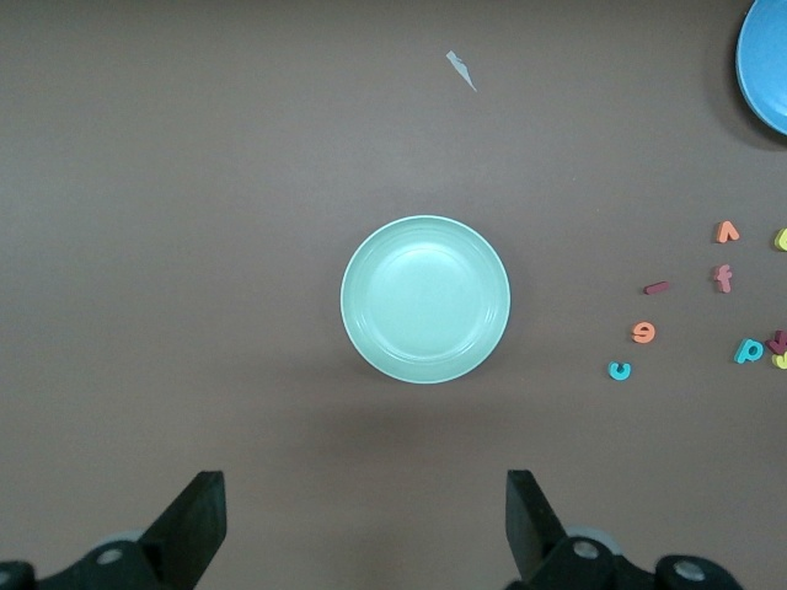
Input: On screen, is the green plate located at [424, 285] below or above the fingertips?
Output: above
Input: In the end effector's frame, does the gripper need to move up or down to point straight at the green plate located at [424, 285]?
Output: up
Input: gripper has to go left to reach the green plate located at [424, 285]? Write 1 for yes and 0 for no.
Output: 0
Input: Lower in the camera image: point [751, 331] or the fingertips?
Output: the fingertips
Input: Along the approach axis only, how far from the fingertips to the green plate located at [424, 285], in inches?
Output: 16.2 inches
